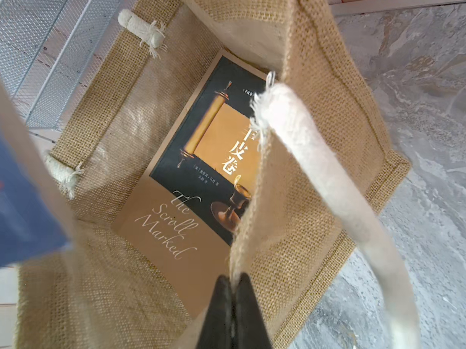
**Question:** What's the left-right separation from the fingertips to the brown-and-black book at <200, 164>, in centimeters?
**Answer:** left 3.5 centimeters

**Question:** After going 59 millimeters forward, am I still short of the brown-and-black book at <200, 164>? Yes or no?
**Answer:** yes

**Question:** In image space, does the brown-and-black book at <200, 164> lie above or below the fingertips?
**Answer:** above

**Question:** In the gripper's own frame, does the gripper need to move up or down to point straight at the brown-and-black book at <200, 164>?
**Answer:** down

